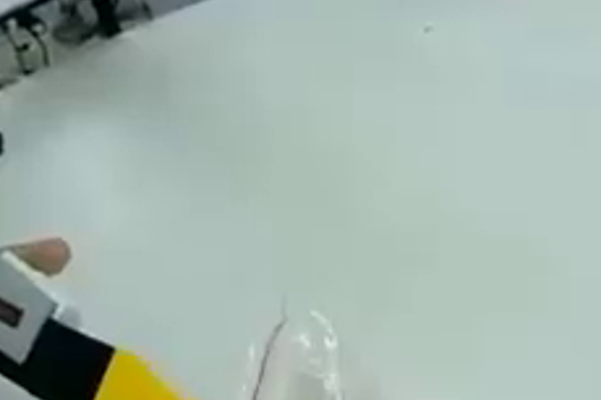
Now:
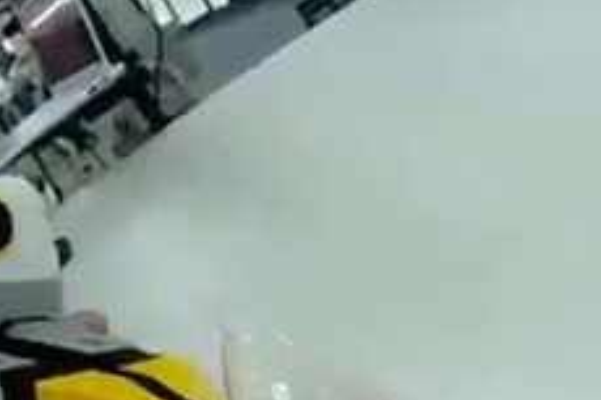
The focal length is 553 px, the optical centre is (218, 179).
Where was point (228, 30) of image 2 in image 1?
out of view
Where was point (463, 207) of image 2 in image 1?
[412, 214]
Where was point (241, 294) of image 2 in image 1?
[176, 240]
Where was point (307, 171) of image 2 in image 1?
[259, 125]
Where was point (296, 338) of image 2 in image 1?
[226, 304]
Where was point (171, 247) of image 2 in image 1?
[108, 168]
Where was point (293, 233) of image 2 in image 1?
[237, 190]
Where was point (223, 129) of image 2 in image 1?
[178, 53]
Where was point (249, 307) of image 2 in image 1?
[182, 257]
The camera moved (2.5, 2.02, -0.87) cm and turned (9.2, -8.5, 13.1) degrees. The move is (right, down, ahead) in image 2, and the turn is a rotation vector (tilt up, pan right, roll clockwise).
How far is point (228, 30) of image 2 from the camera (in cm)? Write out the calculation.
In image 1: out of view, so can't triangulate
Depth by eye ≈ 288.6 cm
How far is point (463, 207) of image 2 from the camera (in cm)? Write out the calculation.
In image 1: (412, 214)
Lens distortion: too large to triangulate
Depth by eye ≈ 29.1 cm
